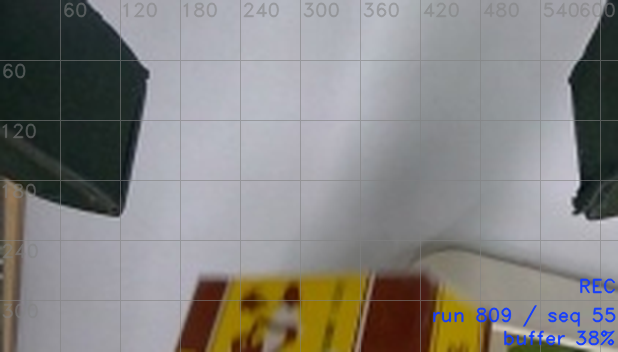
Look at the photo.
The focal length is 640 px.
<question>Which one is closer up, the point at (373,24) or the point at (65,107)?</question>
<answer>The point at (65,107)</answer>
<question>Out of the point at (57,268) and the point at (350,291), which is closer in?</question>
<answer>The point at (350,291)</answer>
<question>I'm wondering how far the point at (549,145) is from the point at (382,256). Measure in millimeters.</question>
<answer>90 millimeters</answer>
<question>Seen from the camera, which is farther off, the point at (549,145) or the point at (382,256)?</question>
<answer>The point at (382,256)</answer>
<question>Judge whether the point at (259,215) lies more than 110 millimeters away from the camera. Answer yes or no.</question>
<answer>Yes</answer>
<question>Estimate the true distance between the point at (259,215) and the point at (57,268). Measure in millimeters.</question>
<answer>97 millimeters</answer>
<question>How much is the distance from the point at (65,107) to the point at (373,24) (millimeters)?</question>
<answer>141 millimeters</answer>
